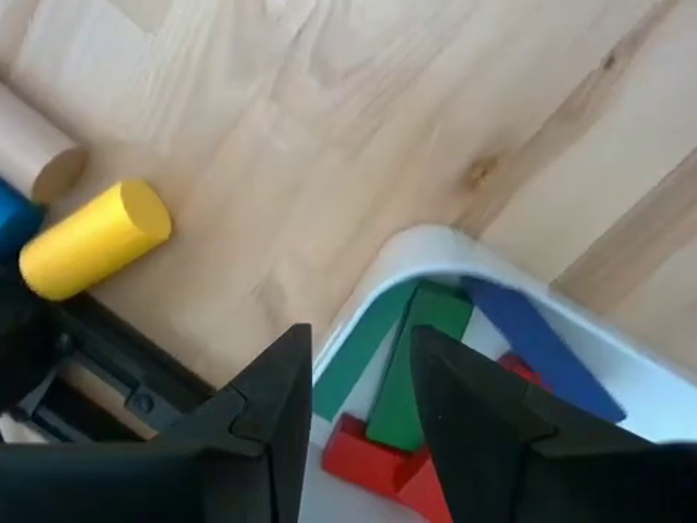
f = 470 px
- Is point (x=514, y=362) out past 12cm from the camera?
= yep
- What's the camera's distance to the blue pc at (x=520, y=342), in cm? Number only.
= 17.5
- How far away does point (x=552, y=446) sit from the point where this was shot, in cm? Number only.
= 5.6
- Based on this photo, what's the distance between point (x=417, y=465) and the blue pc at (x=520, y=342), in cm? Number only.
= 7.1
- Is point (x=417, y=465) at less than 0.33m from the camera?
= yep
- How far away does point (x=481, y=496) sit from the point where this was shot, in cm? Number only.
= 7.0
